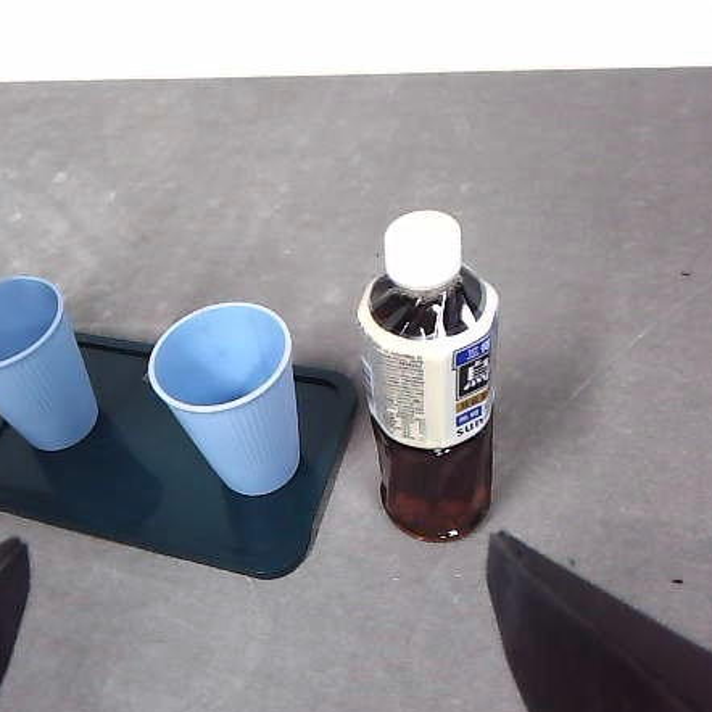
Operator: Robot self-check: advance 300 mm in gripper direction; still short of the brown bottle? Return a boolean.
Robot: false
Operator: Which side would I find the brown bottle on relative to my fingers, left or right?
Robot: right
